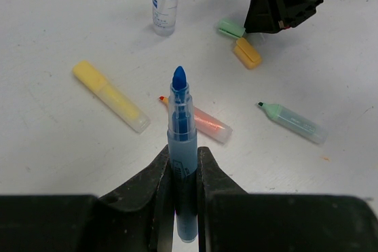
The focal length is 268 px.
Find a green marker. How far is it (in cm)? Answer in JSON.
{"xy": [294, 123], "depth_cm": 36.2}
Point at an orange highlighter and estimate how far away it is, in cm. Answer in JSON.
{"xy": [203, 121], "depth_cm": 34.3}
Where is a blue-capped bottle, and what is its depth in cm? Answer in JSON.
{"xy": [165, 1], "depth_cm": 31.6}
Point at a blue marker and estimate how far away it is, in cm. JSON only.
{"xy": [180, 116], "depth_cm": 9.2}
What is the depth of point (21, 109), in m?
0.324
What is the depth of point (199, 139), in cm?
34.7
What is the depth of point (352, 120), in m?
0.389
